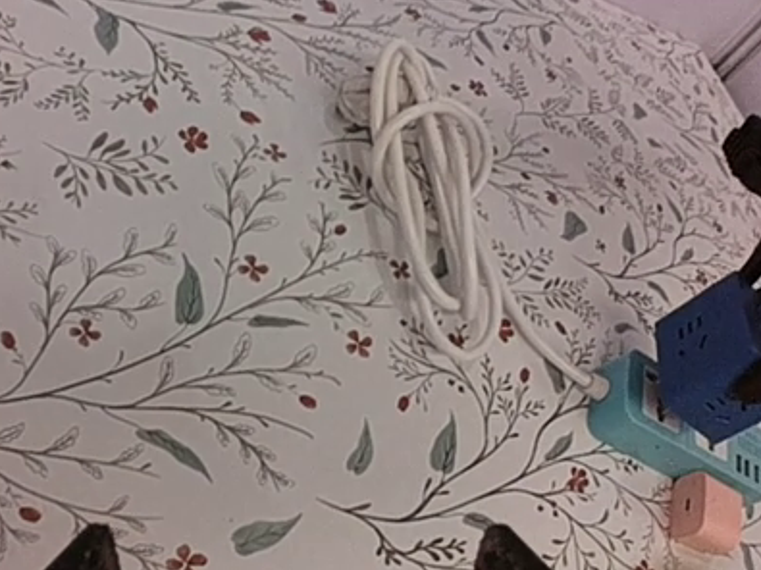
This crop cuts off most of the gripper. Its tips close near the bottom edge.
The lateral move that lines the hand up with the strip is 183 mm to the right.
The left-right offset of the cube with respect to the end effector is 207 mm to the right.
